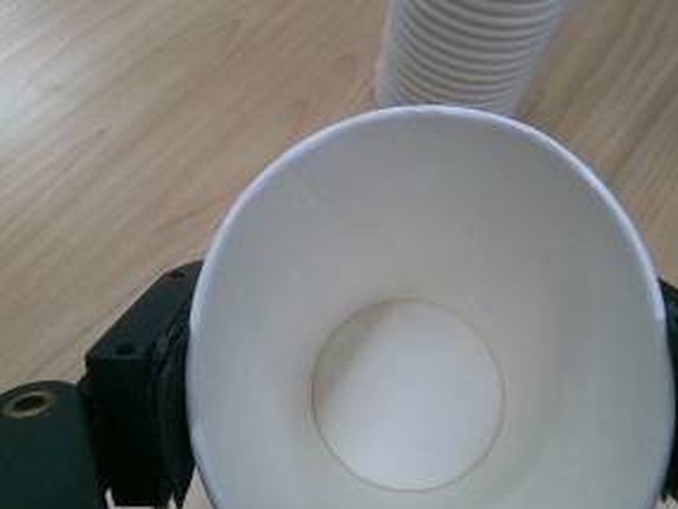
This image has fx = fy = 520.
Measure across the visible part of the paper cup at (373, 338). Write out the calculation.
Physical span: about 6.9 cm
Edge pixels: (191, 338), (664, 338)
Apparent span = 664 - 191 = 473 px
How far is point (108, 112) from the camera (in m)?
0.243
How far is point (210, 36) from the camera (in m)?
0.272
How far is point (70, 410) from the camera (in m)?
0.062
